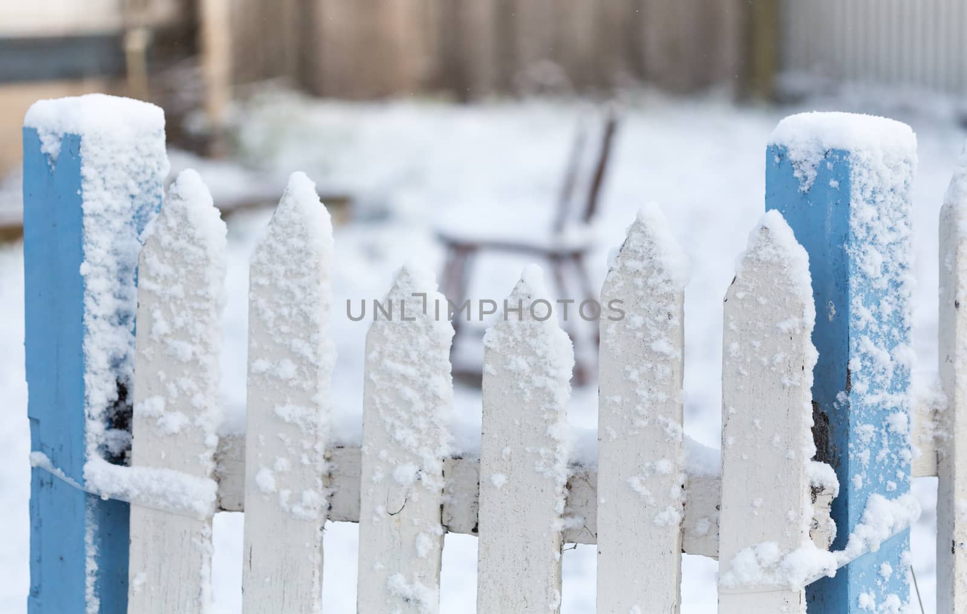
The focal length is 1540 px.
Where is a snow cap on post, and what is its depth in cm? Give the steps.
Pixel: (844, 136)
Endpoints: (769, 140), (916, 142)
Span in pixels = √((916 − 769)² + (142 − 140)²) = 147 px
Actual span ≈ 14.5 cm
Depth = focal length × actual span / span in pixels = 1540 × 14.5 / 147 = 151.9 cm
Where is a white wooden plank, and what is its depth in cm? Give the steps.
Pixel: (467, 499)
Endpoints: (216, 475), (825, 523)
Span in pixels = √((825 − 216)² + (523 − 475)²) = 611 px
Actual span ≈ 62.8 cm
Depth = focal length × actual span / span in pixels = 1540 × 62.8 / 611 = 158.3 cm
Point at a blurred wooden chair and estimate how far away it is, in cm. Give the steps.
Pixel: (549, 242)
Endpoints: (462, 377), (617, 112)
Span in pixels = √((617 − 462)² + (377 − 112)²) = 307 px
Actual span ≈ 85.9 cm
Depth = focal length × actual span / span in pixels = 1540 × 85.9 / 307 = 430.9 cm
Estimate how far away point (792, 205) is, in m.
1.548
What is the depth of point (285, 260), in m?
1.595
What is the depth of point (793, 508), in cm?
150.7
